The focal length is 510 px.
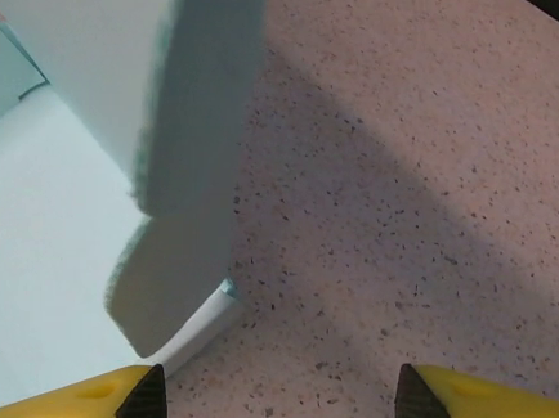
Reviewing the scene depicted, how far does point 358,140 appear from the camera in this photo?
0.316 m

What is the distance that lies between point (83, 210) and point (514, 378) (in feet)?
0.701

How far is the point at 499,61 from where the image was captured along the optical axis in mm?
393

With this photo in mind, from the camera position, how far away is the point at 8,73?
225 mm

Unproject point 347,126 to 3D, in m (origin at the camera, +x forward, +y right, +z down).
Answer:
(0.323, 0.043, -0.053)

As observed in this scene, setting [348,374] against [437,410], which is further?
[348,374]

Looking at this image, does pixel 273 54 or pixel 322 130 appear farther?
pixel 273 54

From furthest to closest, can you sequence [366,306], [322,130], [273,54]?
[273,54], [322,130], [366,306]

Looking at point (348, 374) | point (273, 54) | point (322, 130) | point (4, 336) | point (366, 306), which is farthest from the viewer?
point (273, 54)

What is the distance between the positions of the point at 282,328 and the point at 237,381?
0.032 m

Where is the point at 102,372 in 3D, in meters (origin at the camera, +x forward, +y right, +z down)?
(0.197, -0.069, 0.064)

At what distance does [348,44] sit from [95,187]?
0.232 m

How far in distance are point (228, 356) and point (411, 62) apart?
260mm

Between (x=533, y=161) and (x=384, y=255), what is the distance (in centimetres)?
13.9

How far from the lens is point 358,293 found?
25.3cm

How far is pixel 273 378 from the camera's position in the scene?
0.221m

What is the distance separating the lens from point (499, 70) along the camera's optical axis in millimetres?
385

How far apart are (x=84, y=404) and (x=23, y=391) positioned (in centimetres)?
14.9

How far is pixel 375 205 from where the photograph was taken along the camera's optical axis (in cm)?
28.8

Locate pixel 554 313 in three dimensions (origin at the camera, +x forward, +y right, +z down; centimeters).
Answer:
(26.3, 14.3, 5.4)

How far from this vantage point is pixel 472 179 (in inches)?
12.30

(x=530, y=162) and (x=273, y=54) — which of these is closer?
(x=530, y=162)

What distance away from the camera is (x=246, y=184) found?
0.283m
